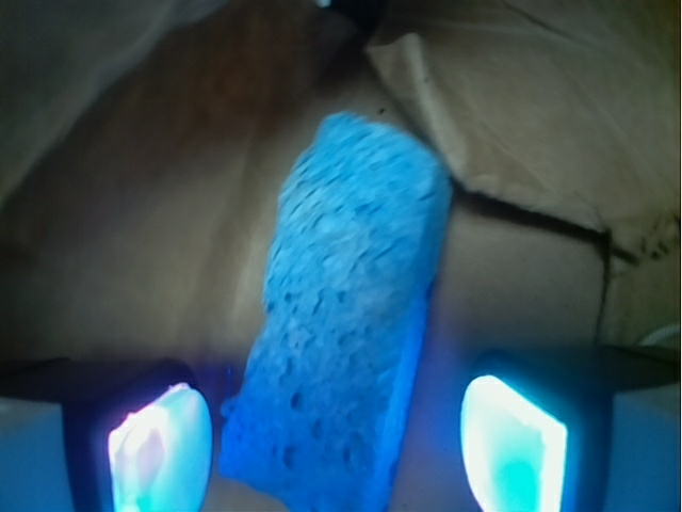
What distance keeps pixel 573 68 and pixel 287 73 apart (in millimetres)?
74

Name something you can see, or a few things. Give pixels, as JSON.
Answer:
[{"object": "blue sponge", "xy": [352, 309]}]

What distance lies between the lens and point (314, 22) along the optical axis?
9.3 cm

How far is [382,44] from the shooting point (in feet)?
0.305

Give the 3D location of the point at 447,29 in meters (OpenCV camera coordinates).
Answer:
(0.033, -0.062, 0.090)

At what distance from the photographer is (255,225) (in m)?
0.091

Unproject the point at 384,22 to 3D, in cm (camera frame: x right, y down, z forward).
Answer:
(1.6, -6.5, 9.3)

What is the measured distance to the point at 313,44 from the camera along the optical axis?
94 mm

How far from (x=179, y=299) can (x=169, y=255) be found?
0.036 feet

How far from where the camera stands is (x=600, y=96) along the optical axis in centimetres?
8.0

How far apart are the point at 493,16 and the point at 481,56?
0.49 inches

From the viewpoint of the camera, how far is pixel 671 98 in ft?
0.246

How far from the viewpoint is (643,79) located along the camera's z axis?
0.077 metres

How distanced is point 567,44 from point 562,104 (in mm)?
18

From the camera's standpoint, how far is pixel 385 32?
9.3 cm
